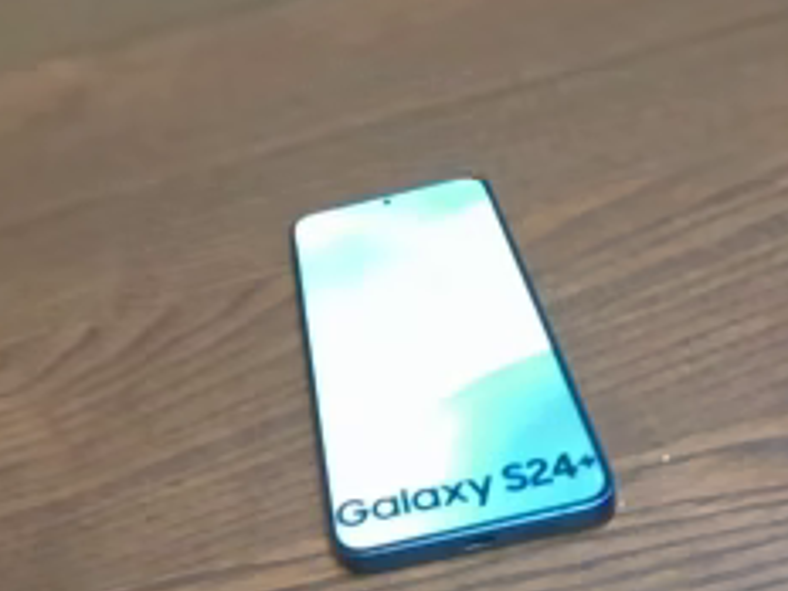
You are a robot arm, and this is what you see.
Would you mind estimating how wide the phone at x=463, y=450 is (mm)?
74
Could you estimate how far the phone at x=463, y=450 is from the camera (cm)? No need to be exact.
31
